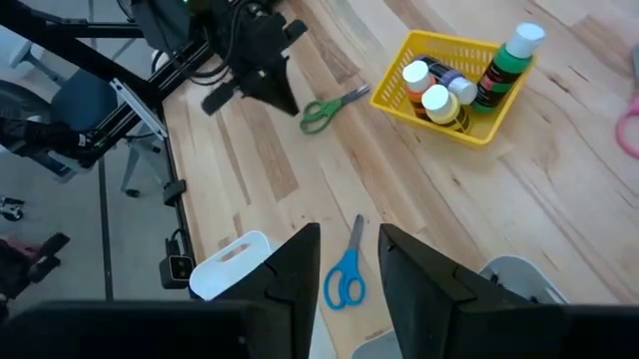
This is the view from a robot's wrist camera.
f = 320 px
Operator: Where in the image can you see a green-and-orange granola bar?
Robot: I don't see the green-and-orange granola bar anywhere in the frame.
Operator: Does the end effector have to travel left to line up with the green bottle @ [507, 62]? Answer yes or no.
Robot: No.
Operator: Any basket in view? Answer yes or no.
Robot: Yes.
